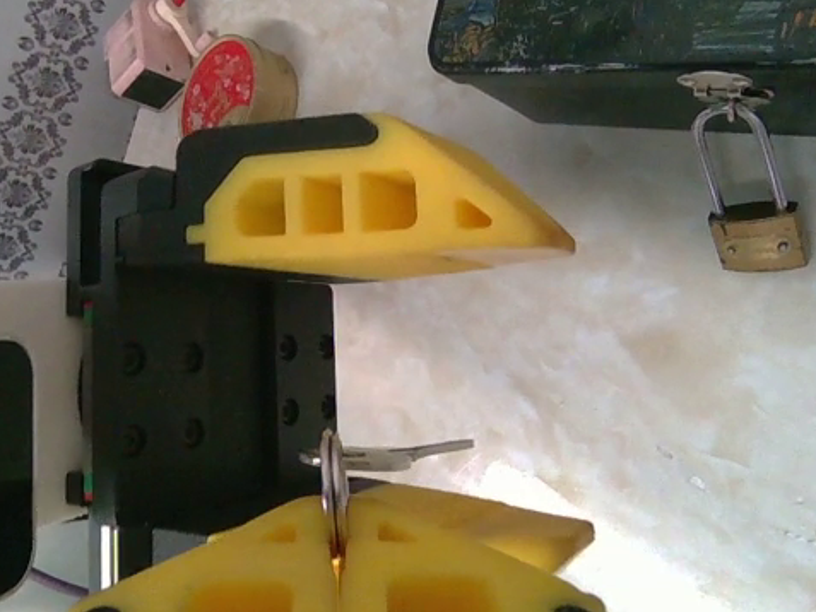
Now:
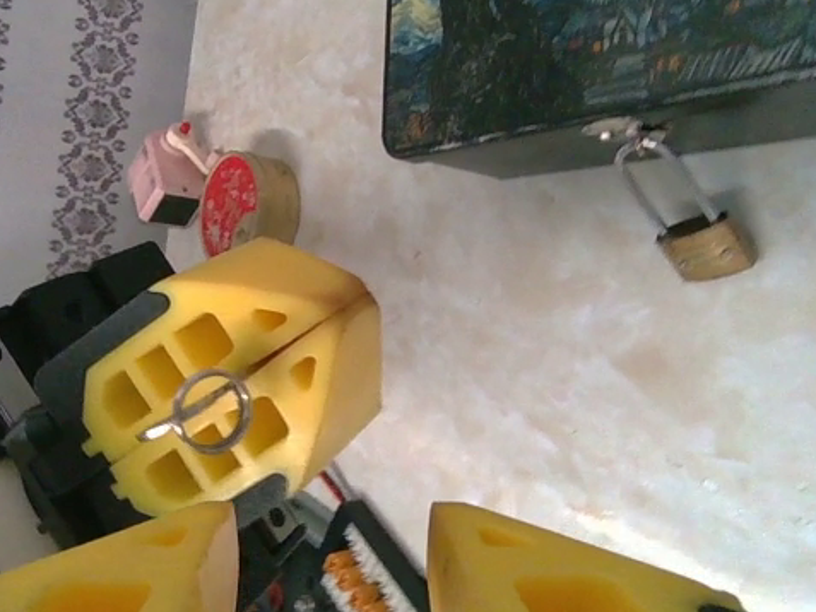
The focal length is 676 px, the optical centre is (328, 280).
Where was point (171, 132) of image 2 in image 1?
[163, 1]
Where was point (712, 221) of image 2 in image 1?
[780, 210]
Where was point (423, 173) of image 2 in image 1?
[448, 100]
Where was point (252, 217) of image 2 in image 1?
[243, 112]
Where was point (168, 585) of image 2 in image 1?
on the gripper
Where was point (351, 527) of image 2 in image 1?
hidden
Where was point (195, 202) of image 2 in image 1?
[178, 85]
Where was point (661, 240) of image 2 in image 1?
[714, 219]
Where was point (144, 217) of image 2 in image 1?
[117, 91]
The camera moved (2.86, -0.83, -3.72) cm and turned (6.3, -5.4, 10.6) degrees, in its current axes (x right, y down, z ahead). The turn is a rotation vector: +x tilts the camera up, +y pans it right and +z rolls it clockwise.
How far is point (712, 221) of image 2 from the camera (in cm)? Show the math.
Same point in image 1: (780, 210)
Lens distortion: small
With the camera's turn undone = (780, 210) rotated by (-6.3, 5.4, -10.6) degrees = (856, 189)
Shift in x = 856 - 712 = 144 px
Pixels from centre = 856 - 328 = 528 px
Depth = (focal length * move right - pixels from centre * move ahead) / shift = (676 * 2.86 - 528 * (-3.72)) / 144 = (1933.36 - (-1964.16)) / 144 = 3897.52 / 144 = 27.1 cm
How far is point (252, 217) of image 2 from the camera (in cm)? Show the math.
Same point in image 1: (243, 112)
Lens distortion: small
With the camera's turn undone = (243, 112) rotated by (-6.3, 5.4, -10.6) degrees = (286, 202)
Shift in x = 286 - 252 = 34 px
Pixels from centre = 286 - 328 = -42 px
Depth = (focal length * move right - pixels from centre * move ahead) / shift = (676 * 2.86 - (-42) * (-3.72)) / 34 = (1933.36 - 156.24) / 34 = 1777.12 / 34 = 52.3 cm
